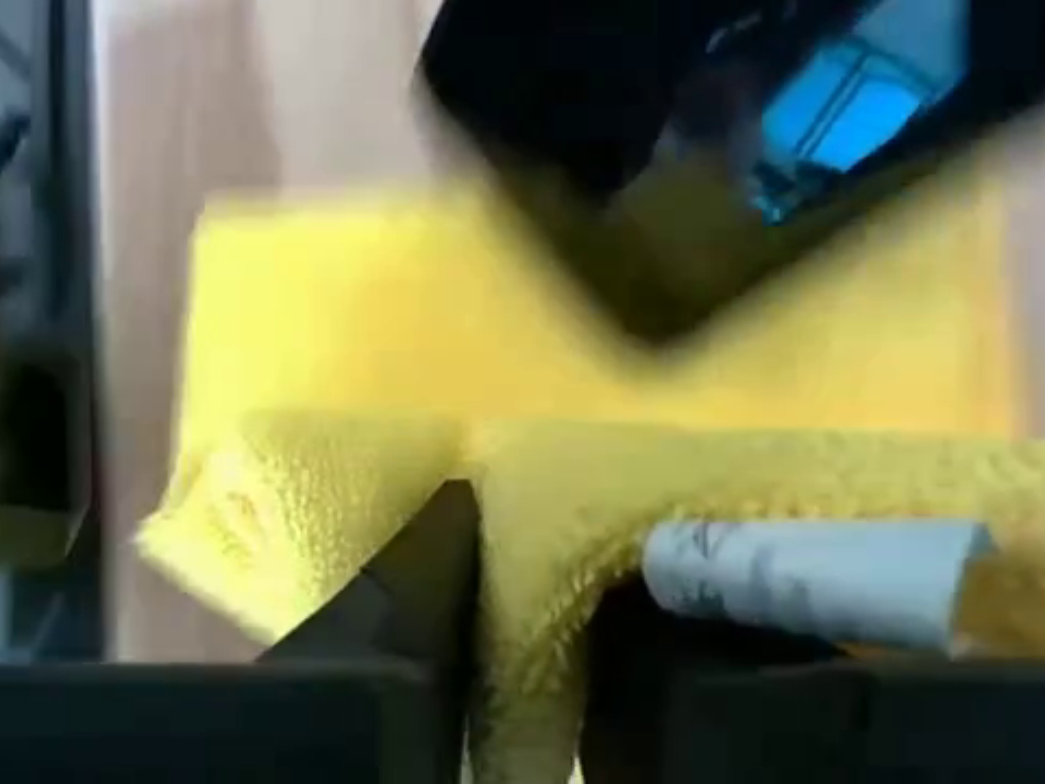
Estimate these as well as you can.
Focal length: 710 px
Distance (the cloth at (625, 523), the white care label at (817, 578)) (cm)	2.3
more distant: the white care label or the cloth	cloth
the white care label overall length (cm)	2.5
